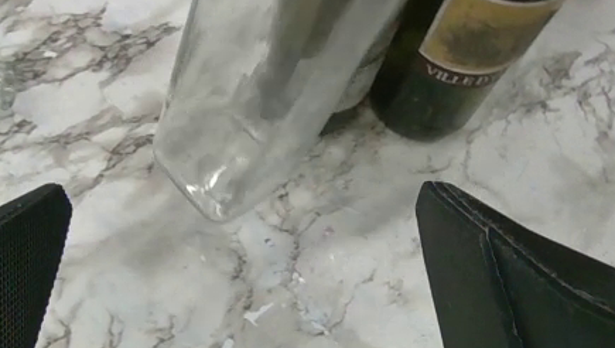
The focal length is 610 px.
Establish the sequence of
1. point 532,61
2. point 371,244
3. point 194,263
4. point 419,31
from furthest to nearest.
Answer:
point 532,61, point 371,244, point 194,263, point 419,31

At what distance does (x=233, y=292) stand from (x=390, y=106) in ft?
0.506

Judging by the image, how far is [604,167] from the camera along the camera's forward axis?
1.433 feet

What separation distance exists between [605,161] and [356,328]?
0.219 m

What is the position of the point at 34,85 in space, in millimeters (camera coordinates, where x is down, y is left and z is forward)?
(-58, 181, 392)

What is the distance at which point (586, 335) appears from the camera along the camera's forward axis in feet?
0.260

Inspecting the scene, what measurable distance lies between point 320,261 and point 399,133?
0.347 ft

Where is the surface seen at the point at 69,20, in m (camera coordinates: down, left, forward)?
(-0.109, 0.170, 0.419)

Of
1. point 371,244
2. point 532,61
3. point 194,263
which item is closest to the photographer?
point 194,263

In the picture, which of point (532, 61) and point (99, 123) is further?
point (532, 61)

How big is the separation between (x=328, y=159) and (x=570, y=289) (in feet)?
1.045

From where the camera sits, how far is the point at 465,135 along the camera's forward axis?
43.0 centimetres

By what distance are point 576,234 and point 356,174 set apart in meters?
0.147

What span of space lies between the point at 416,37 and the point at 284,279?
158 millimetres

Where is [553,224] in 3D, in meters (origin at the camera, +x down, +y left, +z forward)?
(0.032, -0.159, 0.410)

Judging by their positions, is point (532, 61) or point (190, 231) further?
point (532, 61)

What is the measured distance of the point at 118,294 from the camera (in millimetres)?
344

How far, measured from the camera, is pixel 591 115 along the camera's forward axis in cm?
45.5

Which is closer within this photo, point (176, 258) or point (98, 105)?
point (176, 258)

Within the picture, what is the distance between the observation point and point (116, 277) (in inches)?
13.71

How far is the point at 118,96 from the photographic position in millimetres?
399

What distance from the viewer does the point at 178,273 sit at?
355 millimetres

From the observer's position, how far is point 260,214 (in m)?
0.379
